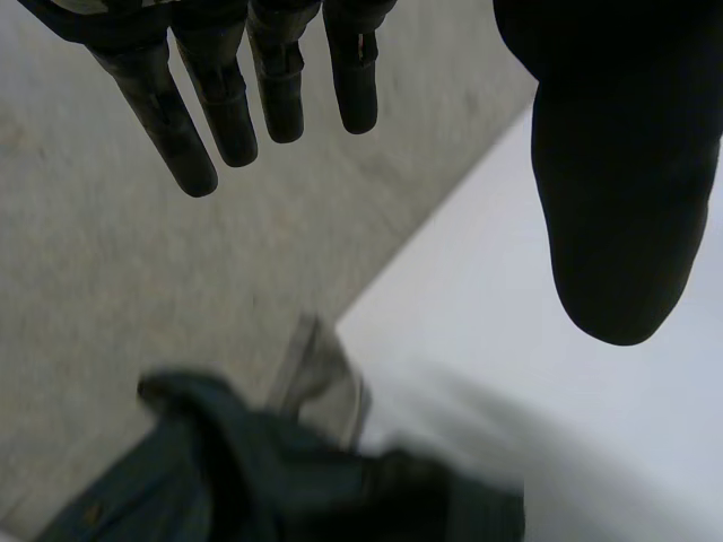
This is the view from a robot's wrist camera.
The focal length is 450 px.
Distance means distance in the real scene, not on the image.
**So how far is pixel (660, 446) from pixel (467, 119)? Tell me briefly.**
Around 553 millimeters.

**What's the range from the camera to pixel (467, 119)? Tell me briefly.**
Estimated at 652 millimeters.

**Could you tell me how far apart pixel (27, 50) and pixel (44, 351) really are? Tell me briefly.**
~319 millimeters

